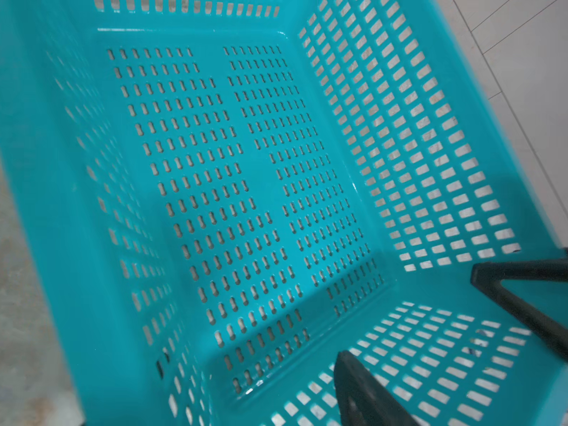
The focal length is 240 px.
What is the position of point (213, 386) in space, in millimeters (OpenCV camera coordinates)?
(-45, 103, 142)

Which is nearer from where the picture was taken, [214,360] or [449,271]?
[214,360]

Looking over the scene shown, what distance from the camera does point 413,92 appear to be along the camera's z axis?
207 mm

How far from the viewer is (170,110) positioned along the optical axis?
17.5 centimetres

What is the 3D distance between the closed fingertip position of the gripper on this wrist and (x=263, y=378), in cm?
8.8

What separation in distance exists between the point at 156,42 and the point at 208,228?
0.474 ft

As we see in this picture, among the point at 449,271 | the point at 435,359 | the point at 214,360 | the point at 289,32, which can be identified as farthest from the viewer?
the point at 289,32

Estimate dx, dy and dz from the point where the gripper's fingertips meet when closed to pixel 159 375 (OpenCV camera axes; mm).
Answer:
(-26, -7, -24)

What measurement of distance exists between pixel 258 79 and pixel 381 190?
6.05 inches

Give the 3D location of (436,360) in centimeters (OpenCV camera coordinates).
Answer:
(9.9, 9.2, 16.9)

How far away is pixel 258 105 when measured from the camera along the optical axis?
8.71 inches

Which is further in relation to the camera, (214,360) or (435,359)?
(435,359)

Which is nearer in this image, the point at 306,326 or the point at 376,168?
the point at 306,326

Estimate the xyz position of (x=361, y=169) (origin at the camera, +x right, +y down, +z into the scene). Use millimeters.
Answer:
(74, -40, 250)

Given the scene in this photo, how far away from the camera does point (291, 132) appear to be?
23.2cm

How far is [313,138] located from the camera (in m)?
0.245

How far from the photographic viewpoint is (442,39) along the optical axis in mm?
194

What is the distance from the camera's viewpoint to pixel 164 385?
7.0 cm

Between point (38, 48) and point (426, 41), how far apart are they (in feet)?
0.762

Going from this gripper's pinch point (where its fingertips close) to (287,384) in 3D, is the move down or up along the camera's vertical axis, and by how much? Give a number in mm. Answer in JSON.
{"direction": "down", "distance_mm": 56}

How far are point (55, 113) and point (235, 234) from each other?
12.6cm

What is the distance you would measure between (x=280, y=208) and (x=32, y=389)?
0.183 meters

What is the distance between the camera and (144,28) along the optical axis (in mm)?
176

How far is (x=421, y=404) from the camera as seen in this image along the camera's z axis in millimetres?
142

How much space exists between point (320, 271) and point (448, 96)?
0.511 feet

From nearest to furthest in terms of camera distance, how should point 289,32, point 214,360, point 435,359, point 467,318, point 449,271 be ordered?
point 214,360
point 435,359
point 467,318
point 449,271
point 289,32

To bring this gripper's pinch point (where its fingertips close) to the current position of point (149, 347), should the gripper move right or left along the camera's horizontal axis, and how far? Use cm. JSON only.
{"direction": "left", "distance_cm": 2.8}
